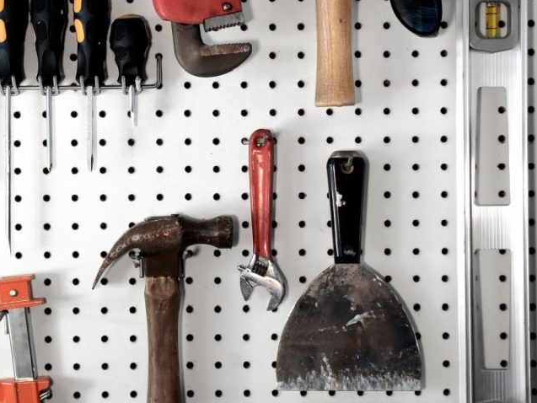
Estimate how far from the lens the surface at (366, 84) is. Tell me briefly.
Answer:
0.812 m from the camera.
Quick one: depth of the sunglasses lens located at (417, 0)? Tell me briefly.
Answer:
I'd estimate 0.775 m.
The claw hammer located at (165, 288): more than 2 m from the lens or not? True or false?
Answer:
false
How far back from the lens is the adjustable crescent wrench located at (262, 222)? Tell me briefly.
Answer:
Depth: 0.788 m.
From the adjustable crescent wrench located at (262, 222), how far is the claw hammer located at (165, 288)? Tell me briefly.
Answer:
It's about 0.101 m.
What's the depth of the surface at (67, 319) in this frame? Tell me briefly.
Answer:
0.815 m, roughly.
